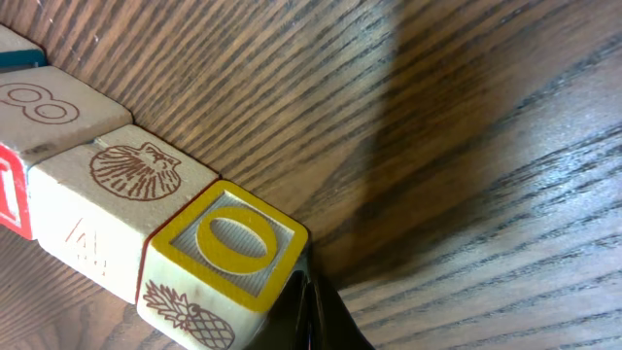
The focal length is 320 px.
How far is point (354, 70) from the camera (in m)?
0.068
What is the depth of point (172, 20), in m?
0.076
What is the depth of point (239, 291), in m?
0.069
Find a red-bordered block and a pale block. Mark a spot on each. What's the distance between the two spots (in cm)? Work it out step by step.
Red-bordered block: at (17, 192), depth ≈ 7.5 cm
Pale block: at (118, 184), depth ≈ 7.7 cm
Gap across the image ≈ 2.4 cm
Depth gap = 7.7 - 7.5 = 0.2 cm
Straight-line distance = sqrt(gap across the image^2 + depth gap^2) = sqrt(2.4^2 + 0.2^2) = 2.4 cm
